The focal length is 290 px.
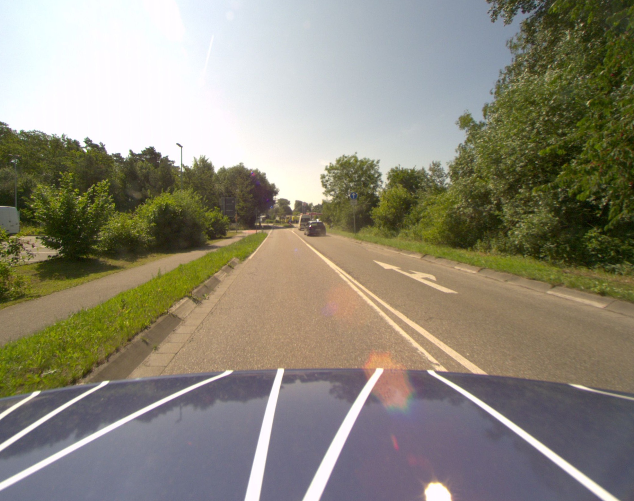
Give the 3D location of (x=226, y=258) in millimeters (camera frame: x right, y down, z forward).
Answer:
(-3786, 298, 11716)

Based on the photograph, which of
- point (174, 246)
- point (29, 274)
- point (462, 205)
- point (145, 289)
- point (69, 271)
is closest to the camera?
point (145, 289)

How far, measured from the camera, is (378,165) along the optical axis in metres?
39.6

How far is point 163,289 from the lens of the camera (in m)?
6.30

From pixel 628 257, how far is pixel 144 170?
215 feet

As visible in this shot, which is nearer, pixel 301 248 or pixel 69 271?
pixel 69 271

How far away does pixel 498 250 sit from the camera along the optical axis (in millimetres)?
12454

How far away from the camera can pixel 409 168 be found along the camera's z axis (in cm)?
3974

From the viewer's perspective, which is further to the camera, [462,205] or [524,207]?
[462,205]

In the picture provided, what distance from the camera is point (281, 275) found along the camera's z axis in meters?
8.68

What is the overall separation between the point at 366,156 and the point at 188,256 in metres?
31.2

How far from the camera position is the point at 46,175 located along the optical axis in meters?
50.6

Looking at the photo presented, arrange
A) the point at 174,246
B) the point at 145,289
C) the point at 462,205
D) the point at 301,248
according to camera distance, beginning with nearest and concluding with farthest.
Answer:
the point at 145,289 → the point at 462,205 → the point at 301,248 → the point at 174,246

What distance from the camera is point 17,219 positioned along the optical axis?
20312 millimetres

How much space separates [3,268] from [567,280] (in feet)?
45.0

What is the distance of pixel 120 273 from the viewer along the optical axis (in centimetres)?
965

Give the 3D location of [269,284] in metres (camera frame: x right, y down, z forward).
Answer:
(-1.28, 0.87, 7.55)

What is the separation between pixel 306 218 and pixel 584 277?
3517 cm

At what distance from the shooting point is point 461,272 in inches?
362

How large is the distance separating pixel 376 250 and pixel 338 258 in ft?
12.4

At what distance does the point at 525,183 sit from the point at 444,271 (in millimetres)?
6461

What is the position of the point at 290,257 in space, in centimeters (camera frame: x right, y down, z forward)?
(-124, 29, 1275)

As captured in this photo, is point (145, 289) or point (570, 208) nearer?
point (145, 289)
